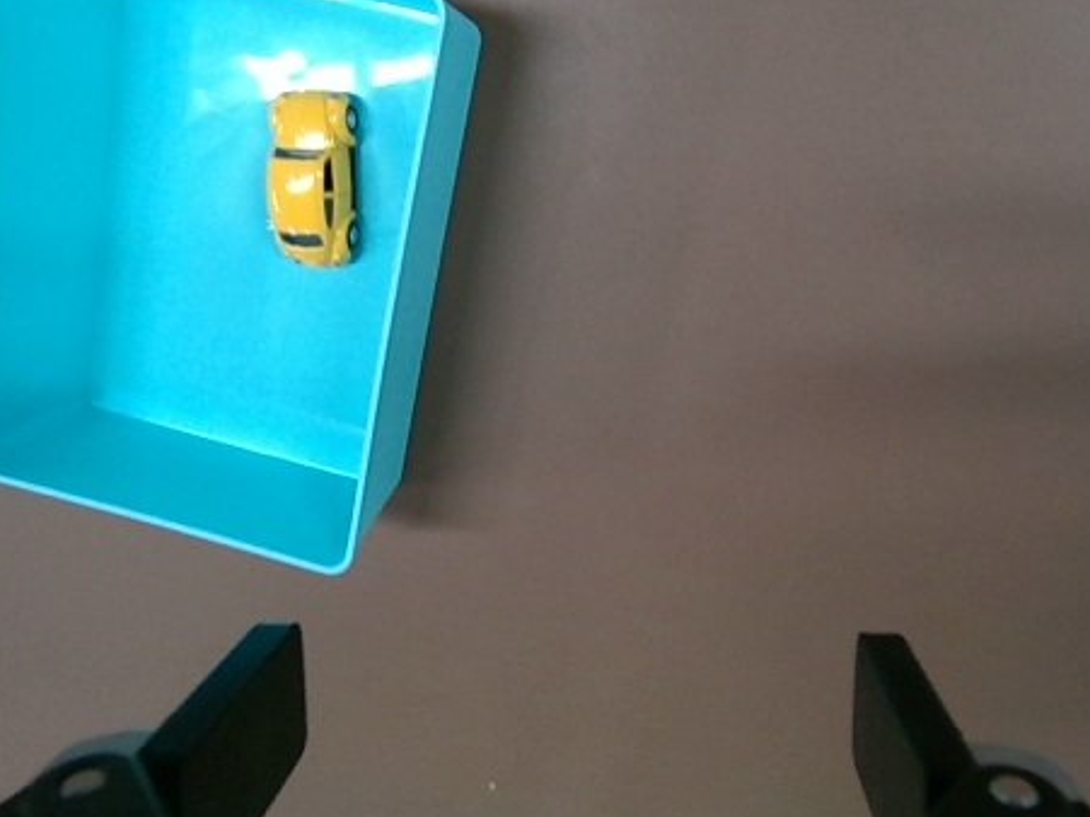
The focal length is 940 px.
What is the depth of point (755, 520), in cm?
59.3
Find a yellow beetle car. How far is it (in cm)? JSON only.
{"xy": [312, 211], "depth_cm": 54.4}
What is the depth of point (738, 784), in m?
0.638
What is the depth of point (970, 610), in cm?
59.1
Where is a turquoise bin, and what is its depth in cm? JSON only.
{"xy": [167, 375], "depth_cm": 61.5}
